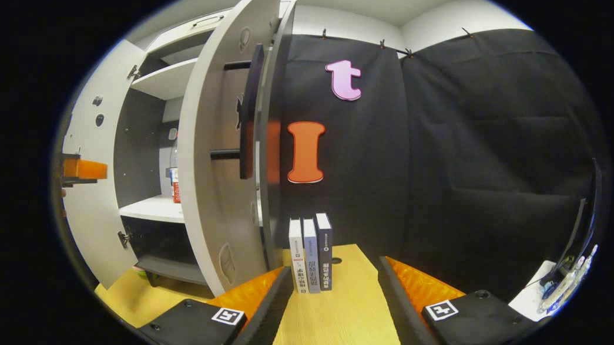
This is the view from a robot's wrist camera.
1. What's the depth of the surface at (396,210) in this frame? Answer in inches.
37 in
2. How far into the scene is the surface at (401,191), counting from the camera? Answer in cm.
93 cm
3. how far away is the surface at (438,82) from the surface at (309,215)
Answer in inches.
43 in
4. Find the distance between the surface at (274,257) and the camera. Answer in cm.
40 cm
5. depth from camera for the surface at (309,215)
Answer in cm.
88 cm
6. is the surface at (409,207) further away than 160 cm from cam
no
